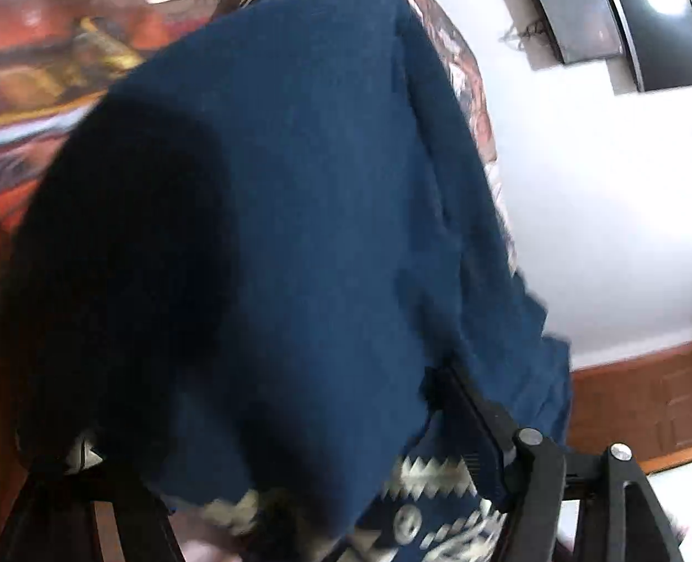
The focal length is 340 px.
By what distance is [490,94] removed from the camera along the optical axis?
42.95 inches

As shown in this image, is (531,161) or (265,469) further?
(531,161)

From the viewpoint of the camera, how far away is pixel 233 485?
0.074 m

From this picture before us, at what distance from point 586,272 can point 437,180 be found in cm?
189.5

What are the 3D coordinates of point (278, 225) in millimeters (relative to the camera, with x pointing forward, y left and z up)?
(71, 14, 12)

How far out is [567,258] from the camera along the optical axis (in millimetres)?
1507

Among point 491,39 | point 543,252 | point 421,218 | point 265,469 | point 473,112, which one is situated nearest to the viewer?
point 265,469

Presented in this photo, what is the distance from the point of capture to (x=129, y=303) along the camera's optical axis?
6.0cm

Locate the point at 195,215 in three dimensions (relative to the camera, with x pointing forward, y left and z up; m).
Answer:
(0.061, 0.029, 0.013)

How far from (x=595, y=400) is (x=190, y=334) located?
2.475 m

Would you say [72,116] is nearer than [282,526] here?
Yes

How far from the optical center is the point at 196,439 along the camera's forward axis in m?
0.068

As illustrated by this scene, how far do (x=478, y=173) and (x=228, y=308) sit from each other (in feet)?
0.421

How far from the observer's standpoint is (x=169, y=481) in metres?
0.063

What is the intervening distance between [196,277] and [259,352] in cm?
2.1

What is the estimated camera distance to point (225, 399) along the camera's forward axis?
0.236 feet

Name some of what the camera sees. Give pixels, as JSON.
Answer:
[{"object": "navy garment", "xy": [292, 210]}]

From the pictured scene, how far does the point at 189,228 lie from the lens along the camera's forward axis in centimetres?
6.1
